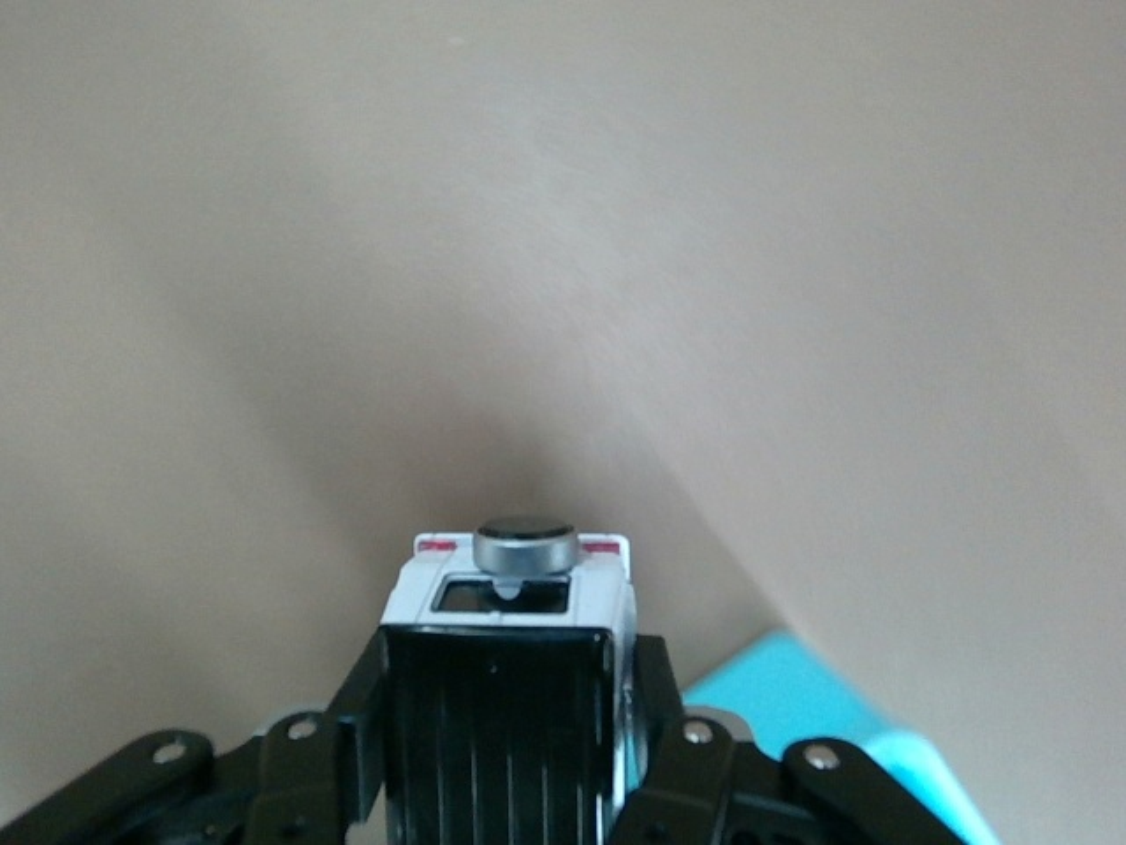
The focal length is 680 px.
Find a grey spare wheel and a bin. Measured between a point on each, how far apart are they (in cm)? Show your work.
Grey spare wheel: at (526, 546), depth ≈ 14.2 cm
Bin: at (827, 705), depth ≈ 24.6 cm
Difference in the image plane ≈ 12.8 cm
Depth difference = 24.6 - 14.2 = 10.4 cm
Total distance = √(difference in the image plane² + depth difference²) = √(12.8² + 10.4²) = 16.5 cm
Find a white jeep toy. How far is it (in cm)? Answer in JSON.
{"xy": [507, 678], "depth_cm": 12.3}
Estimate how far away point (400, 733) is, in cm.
12.6
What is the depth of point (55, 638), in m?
0.293
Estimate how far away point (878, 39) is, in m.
0.271
